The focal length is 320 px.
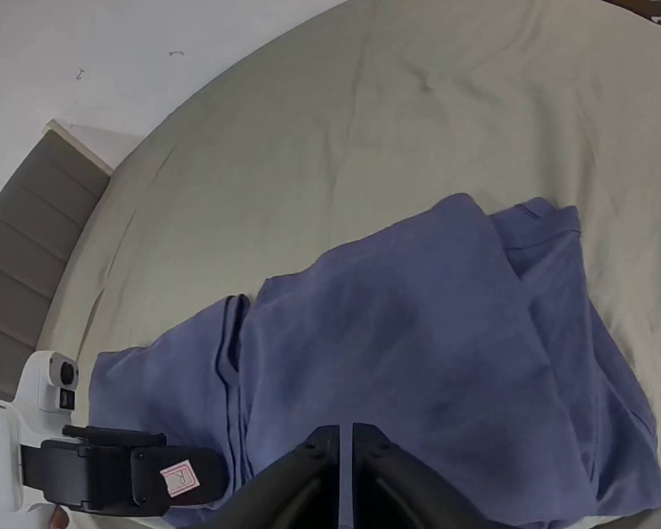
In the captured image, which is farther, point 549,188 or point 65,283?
point 65,283

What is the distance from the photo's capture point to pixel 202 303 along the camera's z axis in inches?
11.95

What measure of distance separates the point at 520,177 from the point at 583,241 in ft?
0.222

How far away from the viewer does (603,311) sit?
0.441ft

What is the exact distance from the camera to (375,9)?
59.2 cm

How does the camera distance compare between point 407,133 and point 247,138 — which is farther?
point 247,138

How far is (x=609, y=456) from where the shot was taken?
0.101 metres

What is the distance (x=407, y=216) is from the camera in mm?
234

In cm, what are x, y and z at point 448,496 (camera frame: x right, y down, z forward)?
(2.7, 5.2, 5.8)

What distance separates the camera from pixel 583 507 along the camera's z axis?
0.092 metres

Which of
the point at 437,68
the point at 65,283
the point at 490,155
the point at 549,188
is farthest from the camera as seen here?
the point at 65,283

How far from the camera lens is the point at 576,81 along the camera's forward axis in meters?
0.219

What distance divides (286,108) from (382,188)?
28.1 centimetres

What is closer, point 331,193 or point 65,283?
point 331,193

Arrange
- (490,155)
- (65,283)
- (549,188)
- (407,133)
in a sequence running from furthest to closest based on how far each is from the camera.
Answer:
(65,283) → (407,133) → (490,155) → (549,188)

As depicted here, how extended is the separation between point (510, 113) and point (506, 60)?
0.110 meters

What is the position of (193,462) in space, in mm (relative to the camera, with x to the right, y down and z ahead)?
(-84, 116, 159)

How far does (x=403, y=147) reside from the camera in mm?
277

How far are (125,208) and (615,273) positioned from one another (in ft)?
2.743

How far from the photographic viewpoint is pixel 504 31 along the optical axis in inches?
12.54

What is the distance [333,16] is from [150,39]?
0.623 meters

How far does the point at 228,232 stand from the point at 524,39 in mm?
427

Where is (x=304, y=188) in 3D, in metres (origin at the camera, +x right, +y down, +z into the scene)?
(-0.026, -0.075, 0.314)
